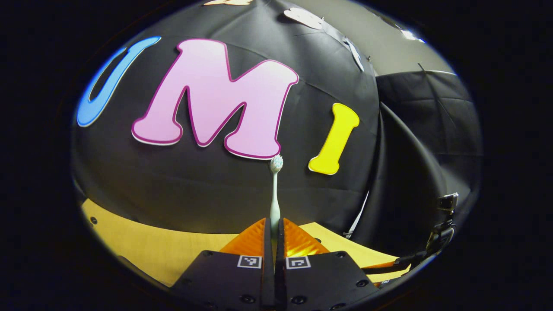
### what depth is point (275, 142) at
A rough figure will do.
About 35 cm

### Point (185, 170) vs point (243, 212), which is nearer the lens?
Point (185, 170)

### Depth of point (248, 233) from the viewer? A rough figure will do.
About 10 cm

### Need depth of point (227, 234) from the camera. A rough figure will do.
About 36 cm

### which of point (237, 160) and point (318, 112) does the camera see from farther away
Point (318, 112)

